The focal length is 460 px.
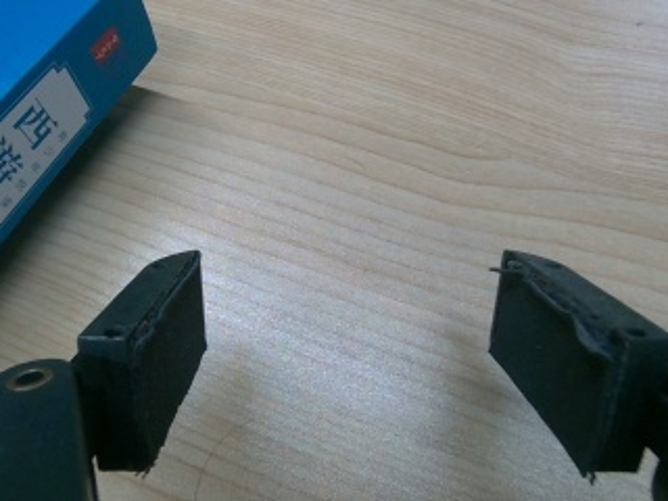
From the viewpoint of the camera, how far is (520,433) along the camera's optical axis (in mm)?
109

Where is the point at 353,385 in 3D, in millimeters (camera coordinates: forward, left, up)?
(114, -5, -34)

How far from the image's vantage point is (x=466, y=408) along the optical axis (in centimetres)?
11.2

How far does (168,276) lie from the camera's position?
80 millimetres

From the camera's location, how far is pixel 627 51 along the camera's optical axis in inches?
6.59

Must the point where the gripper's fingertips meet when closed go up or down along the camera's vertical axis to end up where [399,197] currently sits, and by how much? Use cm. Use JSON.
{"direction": "up", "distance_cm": 2.3}

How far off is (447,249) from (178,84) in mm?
112

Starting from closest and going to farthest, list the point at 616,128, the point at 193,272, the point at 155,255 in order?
the point at 193,272
the point at 155,255
the point at 616,128

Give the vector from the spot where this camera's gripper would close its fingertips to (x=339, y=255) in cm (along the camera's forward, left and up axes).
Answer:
(1.8, 0.1, 0.5)

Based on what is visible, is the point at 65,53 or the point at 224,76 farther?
the point at 224,76

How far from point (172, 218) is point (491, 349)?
9.7 cm

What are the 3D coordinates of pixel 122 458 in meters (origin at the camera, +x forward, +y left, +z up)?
(0.065, 0.031, -0.031)

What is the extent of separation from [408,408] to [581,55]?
0.462ft

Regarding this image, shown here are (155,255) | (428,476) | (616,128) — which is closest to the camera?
(428,476)

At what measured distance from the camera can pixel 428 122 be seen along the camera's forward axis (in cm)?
15.3

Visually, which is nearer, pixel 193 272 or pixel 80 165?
pixel 193 272

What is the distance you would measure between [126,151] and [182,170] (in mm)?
22

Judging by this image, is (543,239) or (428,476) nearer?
(428,476)

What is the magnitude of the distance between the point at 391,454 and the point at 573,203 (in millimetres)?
90

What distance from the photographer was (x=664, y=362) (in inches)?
2.51

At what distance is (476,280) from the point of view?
0.127 m

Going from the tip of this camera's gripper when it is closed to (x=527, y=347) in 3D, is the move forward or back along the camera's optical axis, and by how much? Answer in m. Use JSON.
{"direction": "back", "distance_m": 0.029}

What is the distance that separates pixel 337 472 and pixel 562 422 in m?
0.052

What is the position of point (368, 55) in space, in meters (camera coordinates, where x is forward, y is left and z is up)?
(0.168, -0.013, 0.072)

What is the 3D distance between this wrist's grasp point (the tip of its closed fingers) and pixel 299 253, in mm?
23

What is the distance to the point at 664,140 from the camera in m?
0.149

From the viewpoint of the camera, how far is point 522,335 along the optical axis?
0.279ft
